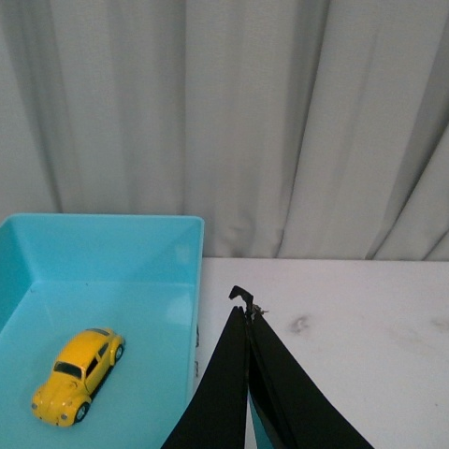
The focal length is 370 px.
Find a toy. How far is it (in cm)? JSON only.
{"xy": [61, 402], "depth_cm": 32.1}
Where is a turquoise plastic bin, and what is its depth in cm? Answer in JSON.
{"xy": [49, 278], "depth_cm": 50.5}
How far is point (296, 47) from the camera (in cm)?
38.1
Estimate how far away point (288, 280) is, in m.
0.52
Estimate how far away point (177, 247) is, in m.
0.47
